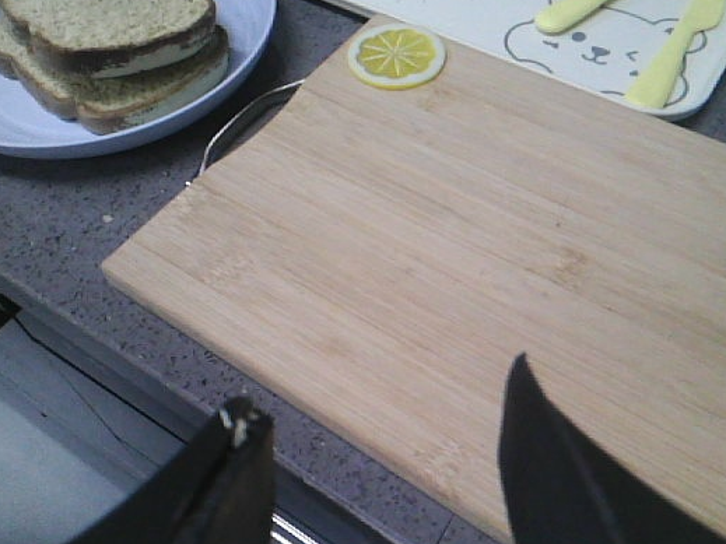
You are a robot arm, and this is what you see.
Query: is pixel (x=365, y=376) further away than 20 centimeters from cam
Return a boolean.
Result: true
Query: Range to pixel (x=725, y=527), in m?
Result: Approximately 0.253 meters.
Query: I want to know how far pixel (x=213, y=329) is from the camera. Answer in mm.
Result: Approximately 310 millimeters.
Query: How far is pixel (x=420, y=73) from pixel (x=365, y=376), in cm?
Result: roughly 19.4 centimeters
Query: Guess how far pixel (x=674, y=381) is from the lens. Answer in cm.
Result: 28.6 centimeters, roughly.
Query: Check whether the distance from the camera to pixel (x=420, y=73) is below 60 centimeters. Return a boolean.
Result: true
